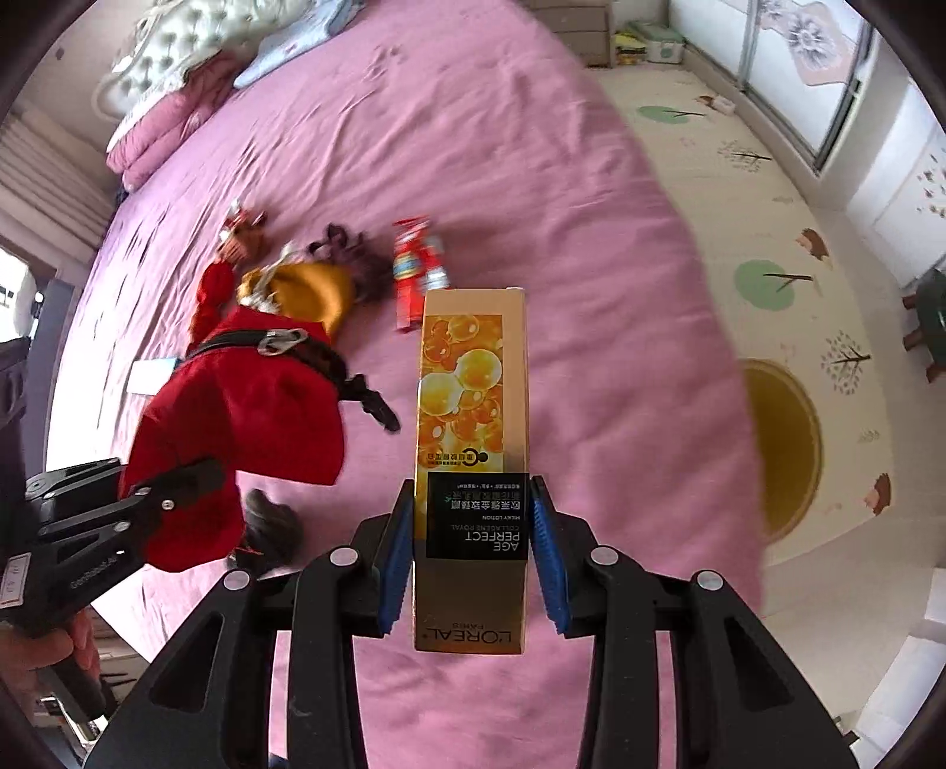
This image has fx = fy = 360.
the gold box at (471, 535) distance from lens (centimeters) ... 10
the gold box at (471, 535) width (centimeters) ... 3
